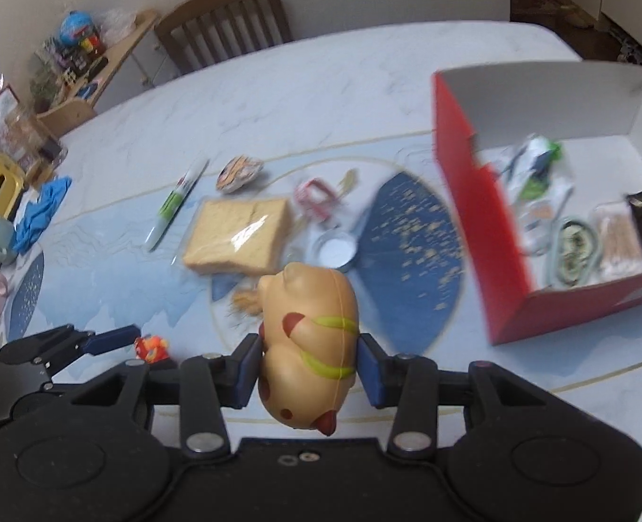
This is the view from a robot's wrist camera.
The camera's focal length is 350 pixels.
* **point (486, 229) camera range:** 22.5 centimeters
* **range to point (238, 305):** 31.4 centimeters
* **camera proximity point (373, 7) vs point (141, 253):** Point (141, 253)
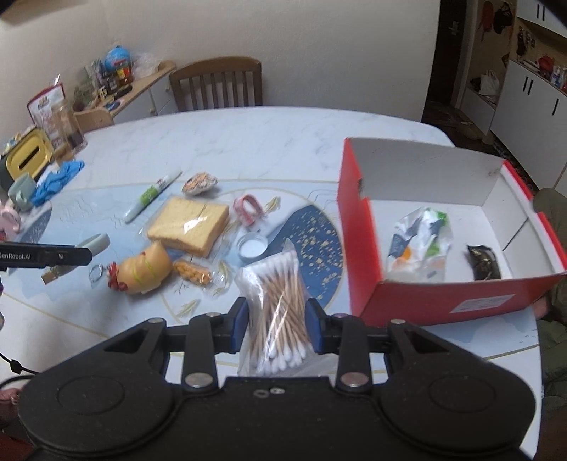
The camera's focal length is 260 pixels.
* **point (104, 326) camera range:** 27.9 centimeters
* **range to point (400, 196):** 37.8 centimeters
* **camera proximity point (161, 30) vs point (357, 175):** Point (357, 175)
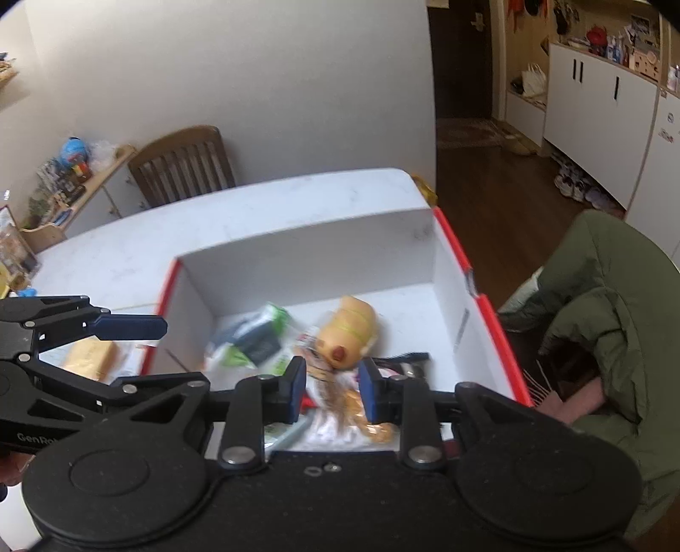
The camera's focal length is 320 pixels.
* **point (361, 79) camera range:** 100.9 centimeters
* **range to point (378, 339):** 33.2 centimeters
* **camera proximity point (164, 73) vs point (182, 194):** Point (164, 73)
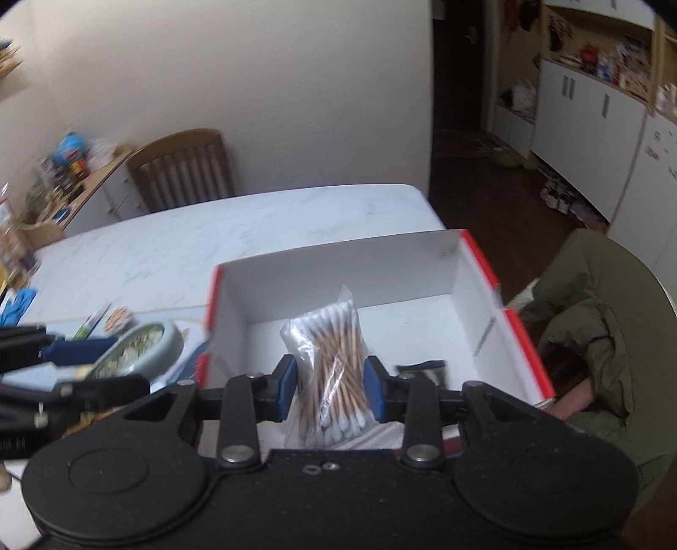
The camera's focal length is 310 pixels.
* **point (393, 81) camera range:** 103.1 centimeters
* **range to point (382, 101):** 109.2 centimeters
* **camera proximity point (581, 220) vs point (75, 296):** Point (75, 296)
